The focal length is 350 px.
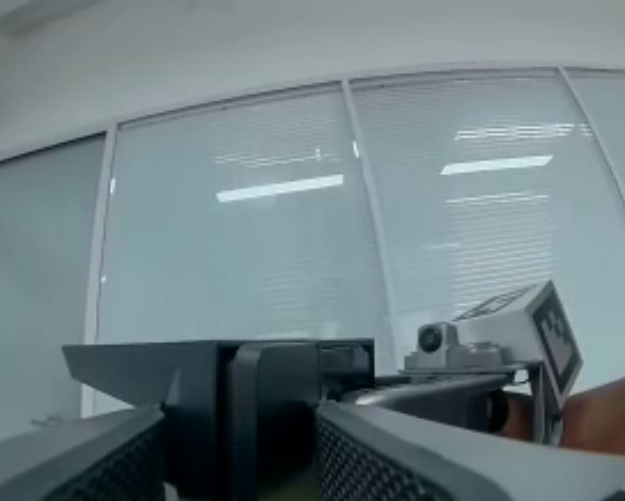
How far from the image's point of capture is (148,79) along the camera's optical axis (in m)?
1.419

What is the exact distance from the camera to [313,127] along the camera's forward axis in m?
1.299

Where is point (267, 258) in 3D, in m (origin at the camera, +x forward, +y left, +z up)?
(1.169, 0.150, -0.028)

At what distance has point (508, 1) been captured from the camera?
1464 mm

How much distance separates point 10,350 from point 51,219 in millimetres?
614

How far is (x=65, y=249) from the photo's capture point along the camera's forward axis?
1.214m

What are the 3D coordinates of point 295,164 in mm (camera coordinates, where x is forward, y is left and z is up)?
(1260, 58, 318)

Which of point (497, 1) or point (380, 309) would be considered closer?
point (380, 309)

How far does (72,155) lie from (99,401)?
3.677 ft

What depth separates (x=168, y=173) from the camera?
1278 mm

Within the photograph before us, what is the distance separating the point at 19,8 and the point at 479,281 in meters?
2.968

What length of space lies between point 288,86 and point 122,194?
820 millimetres

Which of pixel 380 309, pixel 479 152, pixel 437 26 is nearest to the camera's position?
pixel 380 309

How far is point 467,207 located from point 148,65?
1552mm

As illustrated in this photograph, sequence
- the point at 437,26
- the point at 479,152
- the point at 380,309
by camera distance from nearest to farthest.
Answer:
the point at 380,309 < the point at 479,152 < the point at 437,26

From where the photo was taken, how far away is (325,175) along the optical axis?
1240 mm

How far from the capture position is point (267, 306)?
112.4cm

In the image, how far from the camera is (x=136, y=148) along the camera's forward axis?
1.320 metres

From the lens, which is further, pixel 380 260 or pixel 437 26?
pixel 437 26

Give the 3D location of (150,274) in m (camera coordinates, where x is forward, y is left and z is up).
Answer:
(1.167, 0.585, -0.093)

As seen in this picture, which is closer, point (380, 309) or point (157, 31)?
point (380, 309)

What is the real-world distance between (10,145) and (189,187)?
1.172 meters

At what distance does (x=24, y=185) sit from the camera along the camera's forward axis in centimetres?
131.7
